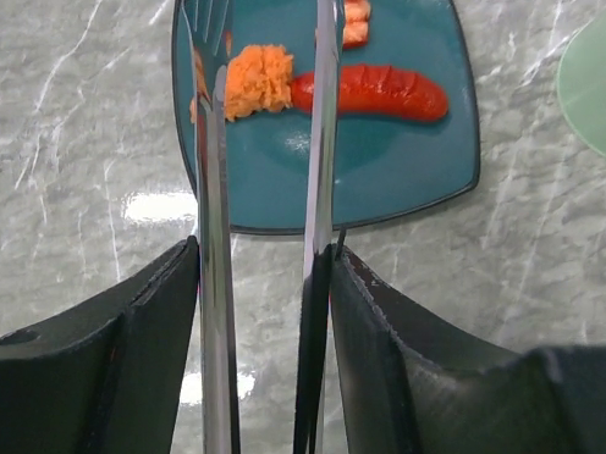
Along the gripper's pointing direction, would the teal plate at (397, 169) lie beyond a 3.6 in advance?
yes

Estimate the left/right move needed to align the gripper with the teal plate. A rough figure will do.
3 in to the right

